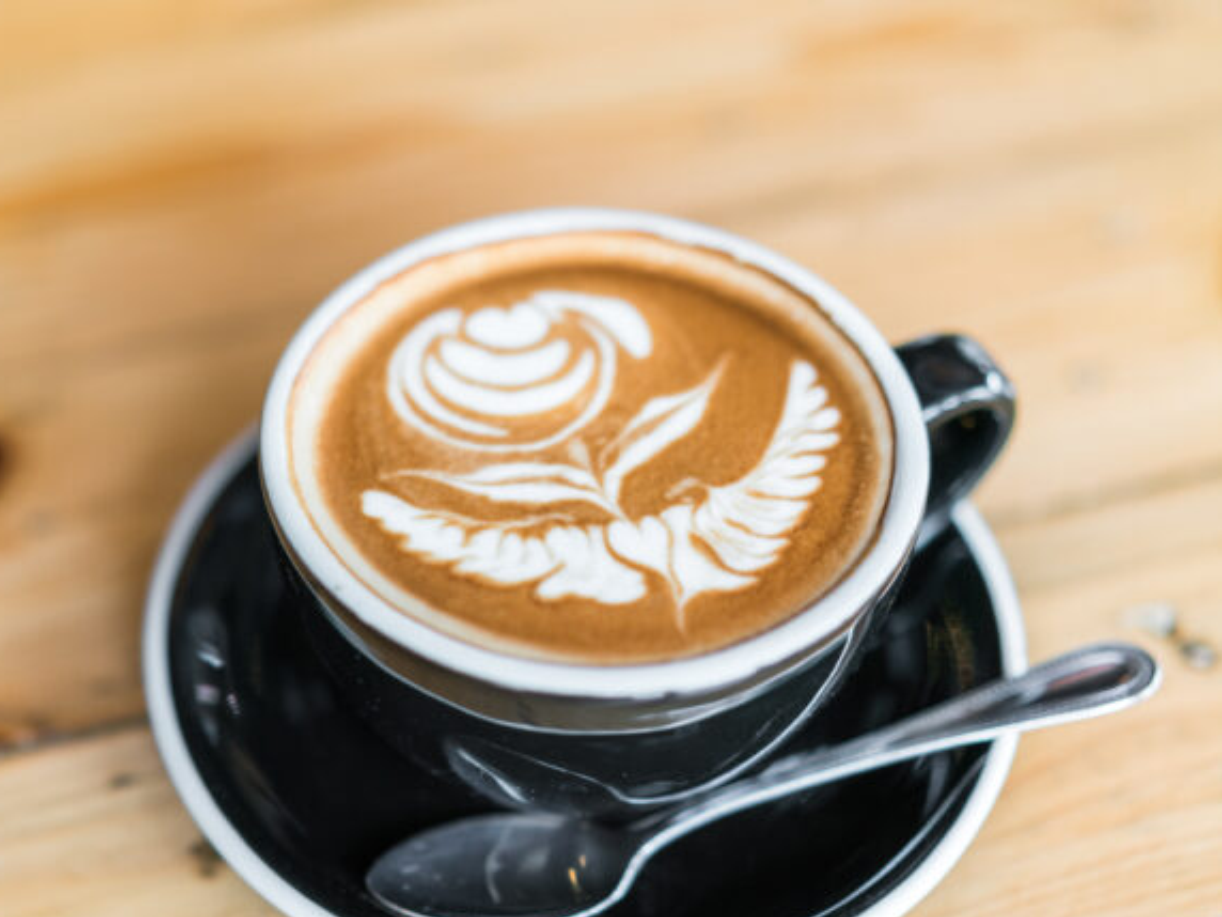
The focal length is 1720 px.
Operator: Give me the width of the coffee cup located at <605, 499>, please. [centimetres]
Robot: around 10.2 cm
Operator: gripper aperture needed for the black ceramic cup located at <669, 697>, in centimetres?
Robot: around 11.4 cm
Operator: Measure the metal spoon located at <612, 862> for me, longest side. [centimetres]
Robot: around 13.4 cm
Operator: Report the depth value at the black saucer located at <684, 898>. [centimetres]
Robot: around 28.4 cm
